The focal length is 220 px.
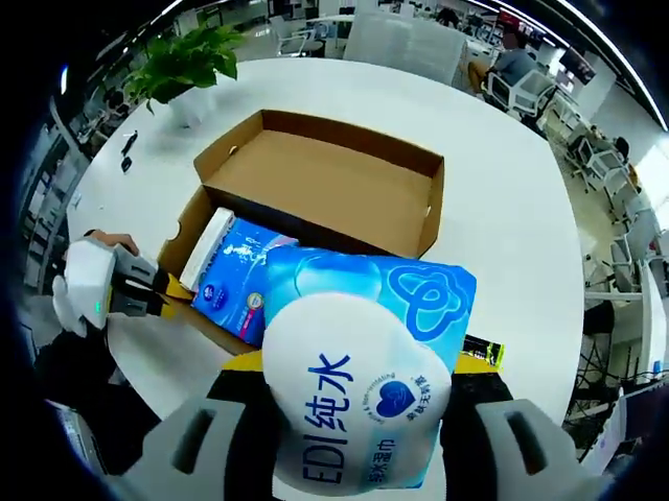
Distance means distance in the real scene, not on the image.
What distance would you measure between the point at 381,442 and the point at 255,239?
9.58 inches

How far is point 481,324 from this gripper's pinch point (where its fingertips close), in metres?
0.238

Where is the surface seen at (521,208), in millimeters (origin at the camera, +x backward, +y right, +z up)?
(-364, 366, 101)

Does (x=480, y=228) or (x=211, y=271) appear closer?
(x=211, y=271)

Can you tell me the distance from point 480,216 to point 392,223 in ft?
0.729

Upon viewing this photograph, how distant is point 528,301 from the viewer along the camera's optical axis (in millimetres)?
288

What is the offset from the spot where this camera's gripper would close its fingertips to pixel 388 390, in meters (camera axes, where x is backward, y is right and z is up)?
(0.059, 0.002, 0.006)

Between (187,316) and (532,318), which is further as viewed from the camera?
(532,318)

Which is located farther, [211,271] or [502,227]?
[502,227]

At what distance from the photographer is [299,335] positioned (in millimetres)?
73

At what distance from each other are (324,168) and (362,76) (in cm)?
55.4

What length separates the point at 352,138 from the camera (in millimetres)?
280

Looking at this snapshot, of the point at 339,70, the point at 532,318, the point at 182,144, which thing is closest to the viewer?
the point at 532,318

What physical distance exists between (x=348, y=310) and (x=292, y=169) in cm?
23.9

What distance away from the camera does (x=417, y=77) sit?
1.887ft

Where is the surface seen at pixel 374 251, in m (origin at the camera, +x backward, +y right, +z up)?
(-0.221, 0.024, 0.004)

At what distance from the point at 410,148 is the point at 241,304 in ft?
0.926

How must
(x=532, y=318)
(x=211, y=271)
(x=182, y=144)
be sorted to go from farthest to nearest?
(x=182, y=144) > (x=532, y=318) > (x=211, y=271)

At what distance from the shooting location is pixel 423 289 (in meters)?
0.079

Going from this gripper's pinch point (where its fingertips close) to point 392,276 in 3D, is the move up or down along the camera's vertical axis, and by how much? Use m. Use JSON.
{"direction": "up", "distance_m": 0.048}

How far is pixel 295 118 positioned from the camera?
280 mm

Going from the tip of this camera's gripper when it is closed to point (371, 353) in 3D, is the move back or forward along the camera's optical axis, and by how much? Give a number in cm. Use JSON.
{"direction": "back", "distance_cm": 5.7}

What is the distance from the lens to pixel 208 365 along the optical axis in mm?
239

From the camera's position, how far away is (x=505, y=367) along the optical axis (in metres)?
0.247

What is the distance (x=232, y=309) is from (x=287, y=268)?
0.587 ft

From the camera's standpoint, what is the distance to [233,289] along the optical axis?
222 mm

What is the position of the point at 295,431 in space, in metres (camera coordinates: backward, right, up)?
(-0.068, -0.024, -0.074)
